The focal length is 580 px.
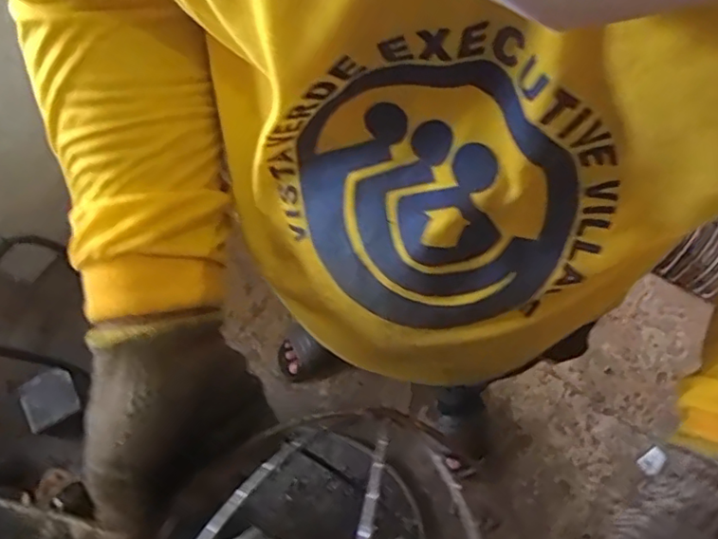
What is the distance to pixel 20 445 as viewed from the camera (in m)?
1.10

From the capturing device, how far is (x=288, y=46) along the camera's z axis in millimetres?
202

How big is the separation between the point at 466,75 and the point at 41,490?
3.577 feet

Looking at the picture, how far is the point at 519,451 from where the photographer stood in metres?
1.21

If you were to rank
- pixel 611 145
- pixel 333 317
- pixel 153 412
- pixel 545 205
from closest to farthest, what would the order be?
pixel 611 145, pixel 545 205, pixel 153 412, pixel 333 317

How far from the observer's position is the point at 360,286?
302 millimetres

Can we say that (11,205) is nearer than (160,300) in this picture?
No

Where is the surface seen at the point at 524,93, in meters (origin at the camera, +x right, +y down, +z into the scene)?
(0.059, -0.063, 0.207)

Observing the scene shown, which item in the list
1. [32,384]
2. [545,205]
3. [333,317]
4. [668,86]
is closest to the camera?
[668,86]

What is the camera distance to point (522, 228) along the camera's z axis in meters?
0.27

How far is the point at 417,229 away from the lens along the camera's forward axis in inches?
10.61

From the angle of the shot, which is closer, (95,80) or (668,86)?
(668,86)

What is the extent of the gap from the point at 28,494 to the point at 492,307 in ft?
3.43

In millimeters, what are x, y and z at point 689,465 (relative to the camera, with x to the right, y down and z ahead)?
(177, 105, 312)

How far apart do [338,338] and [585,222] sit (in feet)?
0.52

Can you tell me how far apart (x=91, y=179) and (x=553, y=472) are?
1.13 m

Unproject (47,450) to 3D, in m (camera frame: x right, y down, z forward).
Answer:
(-0.596, 0.346, 1.125)

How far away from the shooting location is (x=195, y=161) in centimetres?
33.4

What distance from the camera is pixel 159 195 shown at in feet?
1.04

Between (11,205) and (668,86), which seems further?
(11,205)

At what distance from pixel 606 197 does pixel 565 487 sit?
1.08 meters

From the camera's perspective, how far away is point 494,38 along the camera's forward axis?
206 mm

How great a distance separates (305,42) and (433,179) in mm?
84
